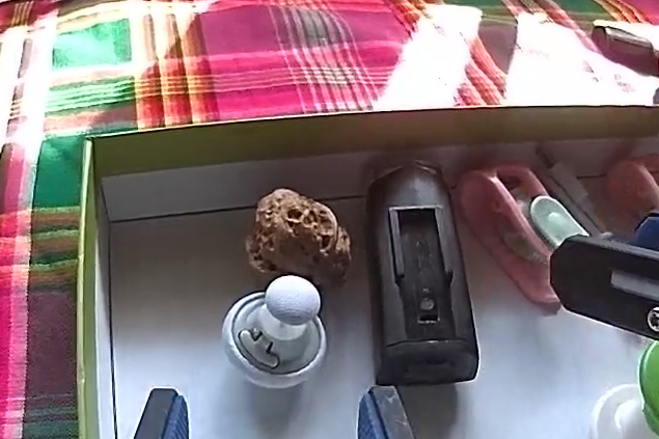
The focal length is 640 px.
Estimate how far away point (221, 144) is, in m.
0.181
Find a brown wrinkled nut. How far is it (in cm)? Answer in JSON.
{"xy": [298, 234], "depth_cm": 16.1}
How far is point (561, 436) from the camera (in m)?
0.155
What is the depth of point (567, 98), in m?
0.256
